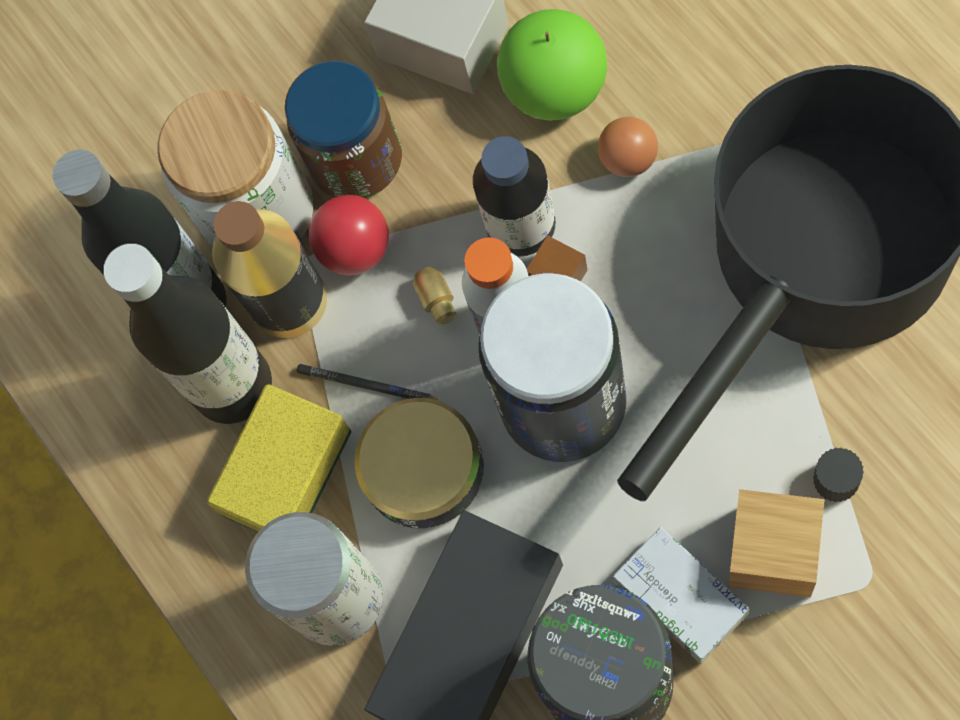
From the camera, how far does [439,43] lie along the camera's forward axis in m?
1.204

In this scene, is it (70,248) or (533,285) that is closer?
(533,285)

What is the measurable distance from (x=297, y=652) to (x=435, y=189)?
1.138ft

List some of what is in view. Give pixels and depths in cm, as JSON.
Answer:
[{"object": "pencil", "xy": [362, 383], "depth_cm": 118.3}, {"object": "cap", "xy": [838, 474], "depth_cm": 110.3}]

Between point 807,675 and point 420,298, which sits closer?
point 807,675

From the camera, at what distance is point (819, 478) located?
110.4 cm

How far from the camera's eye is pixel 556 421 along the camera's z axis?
1.053 m

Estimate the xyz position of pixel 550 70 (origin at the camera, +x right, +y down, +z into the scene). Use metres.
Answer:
(0.049, -0.201, 1.173)

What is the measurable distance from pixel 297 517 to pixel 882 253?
44.7cm

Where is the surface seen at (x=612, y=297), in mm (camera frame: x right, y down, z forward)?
(93, -44, 1188)

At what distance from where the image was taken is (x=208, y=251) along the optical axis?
4.059 ft

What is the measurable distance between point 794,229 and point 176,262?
0.427 meters

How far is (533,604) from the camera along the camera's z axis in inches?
42.76

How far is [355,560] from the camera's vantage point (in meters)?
1.048

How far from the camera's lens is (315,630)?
42.08 inches

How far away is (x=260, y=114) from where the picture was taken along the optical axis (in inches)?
44.41

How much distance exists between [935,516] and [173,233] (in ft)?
1.753

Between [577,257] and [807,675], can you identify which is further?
[577,257]
